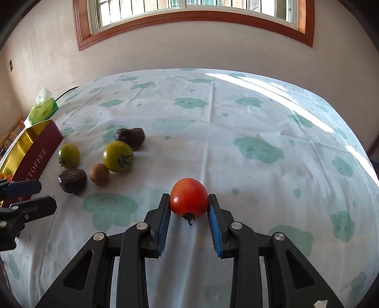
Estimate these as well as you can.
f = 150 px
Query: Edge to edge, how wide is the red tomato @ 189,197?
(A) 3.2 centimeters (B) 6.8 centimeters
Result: (A) 3.2 centimeters
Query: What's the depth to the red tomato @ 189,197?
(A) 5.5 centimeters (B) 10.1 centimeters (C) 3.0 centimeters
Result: (B) 10.1 centimeters
